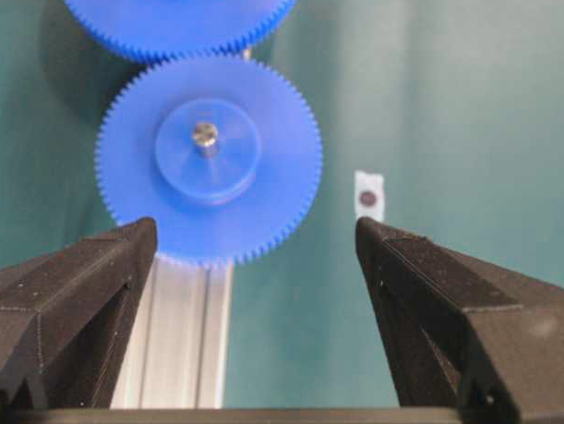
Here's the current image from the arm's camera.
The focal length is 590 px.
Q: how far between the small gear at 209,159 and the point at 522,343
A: About 22.8 cm
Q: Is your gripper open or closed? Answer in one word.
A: Open
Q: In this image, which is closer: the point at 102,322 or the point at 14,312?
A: The point at 14,312
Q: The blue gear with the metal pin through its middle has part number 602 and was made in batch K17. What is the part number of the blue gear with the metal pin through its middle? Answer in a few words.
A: Part number 602
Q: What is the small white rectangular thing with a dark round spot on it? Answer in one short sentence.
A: It is a small white plate or tab with a dark round hole or fastener in it.
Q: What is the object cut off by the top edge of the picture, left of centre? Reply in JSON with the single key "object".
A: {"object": "blue gear"}
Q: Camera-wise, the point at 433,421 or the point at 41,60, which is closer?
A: The point at 433,421
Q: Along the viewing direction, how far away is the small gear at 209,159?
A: About 30.2 cm
